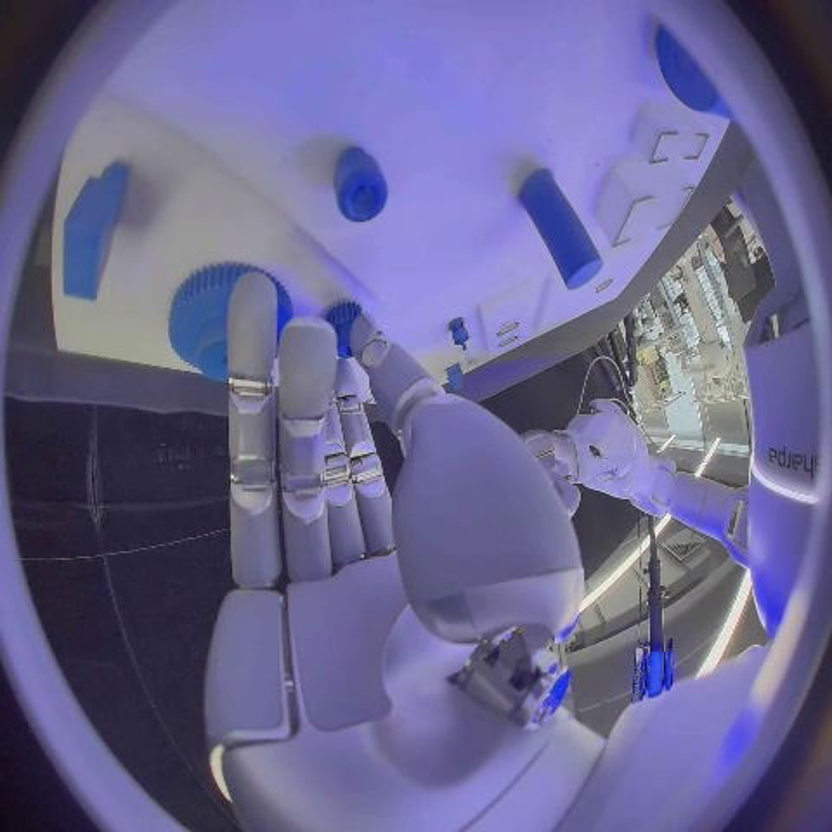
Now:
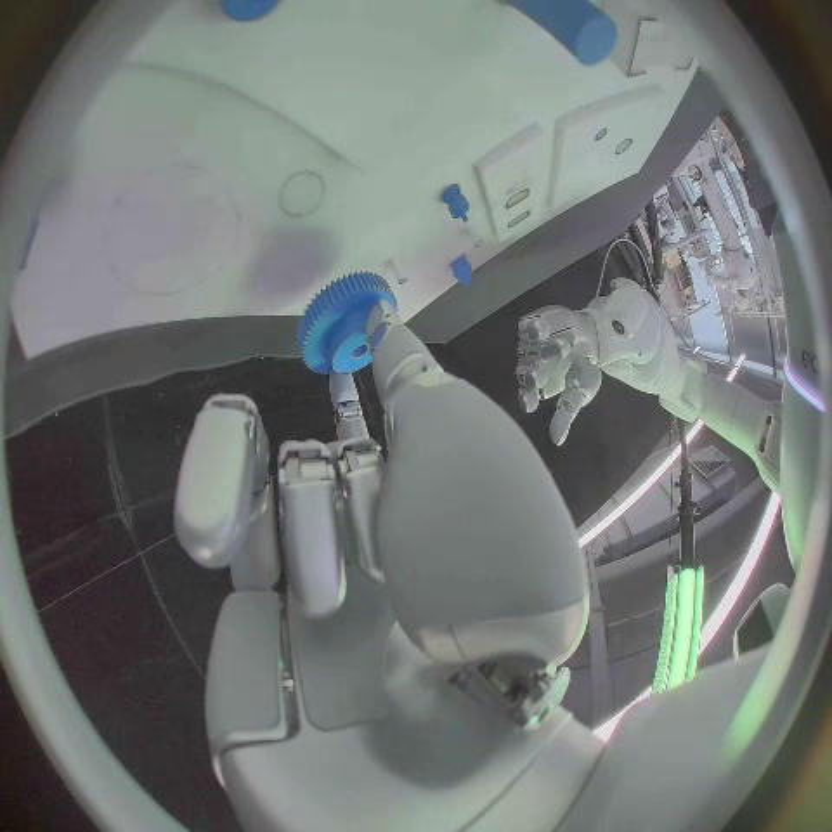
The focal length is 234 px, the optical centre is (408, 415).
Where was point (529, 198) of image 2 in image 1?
[518, 328]
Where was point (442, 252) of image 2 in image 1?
[441, 361]
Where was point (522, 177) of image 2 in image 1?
[514, 315]
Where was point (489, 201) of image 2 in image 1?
[485, 332]
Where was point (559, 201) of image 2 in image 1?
[543, 326]
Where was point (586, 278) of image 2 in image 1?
[568, 384]
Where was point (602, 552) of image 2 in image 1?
[574, 638]
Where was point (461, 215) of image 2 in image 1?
[462, 343]
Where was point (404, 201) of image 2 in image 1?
[417, 328]
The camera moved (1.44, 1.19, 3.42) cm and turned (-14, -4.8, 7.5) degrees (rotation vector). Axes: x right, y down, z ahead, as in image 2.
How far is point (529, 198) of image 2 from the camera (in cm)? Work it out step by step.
Match in image 1: (518, 328)
Lens distortion: too large to triangulate
Estimated depth ≈ 15.9 cm
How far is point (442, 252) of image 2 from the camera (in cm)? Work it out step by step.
Match in image 1: (441, 361)
Lens distortion: too large to triangulate
Estimated depth ≈ 21.3 cm
